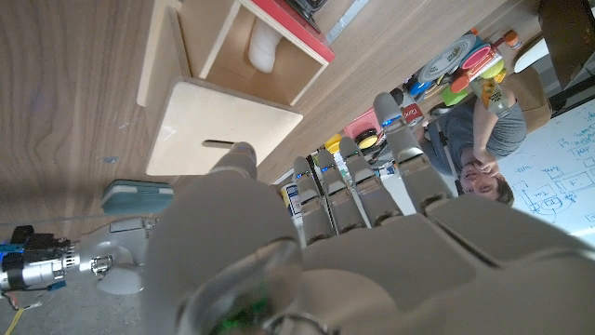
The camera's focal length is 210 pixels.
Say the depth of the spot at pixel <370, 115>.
Depth: 648 millimetres.

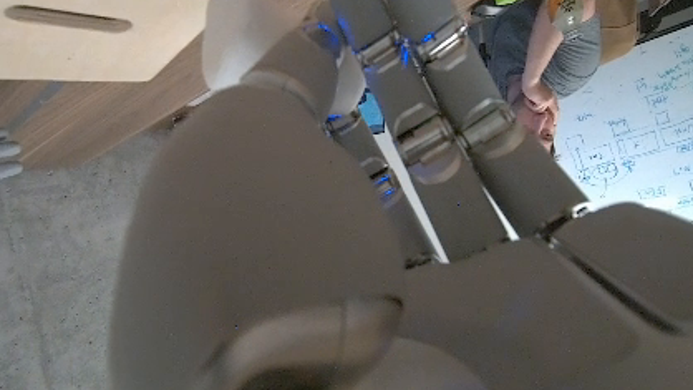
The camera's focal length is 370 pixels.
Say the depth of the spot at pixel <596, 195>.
Depth: 1767 millimetres.

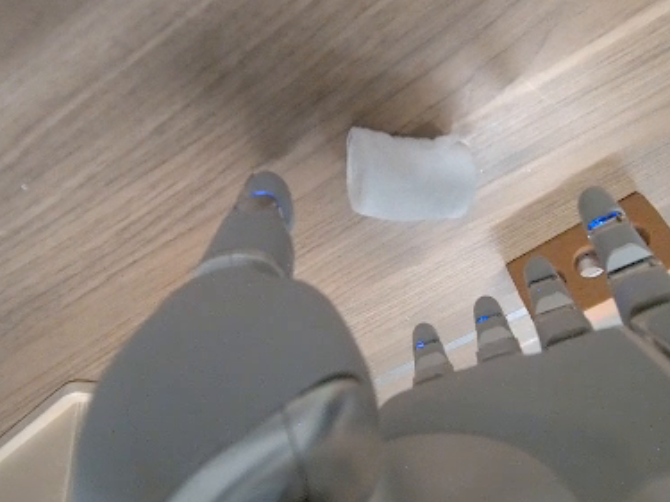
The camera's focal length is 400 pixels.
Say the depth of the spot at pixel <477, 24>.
Depth: 142 millimetres.

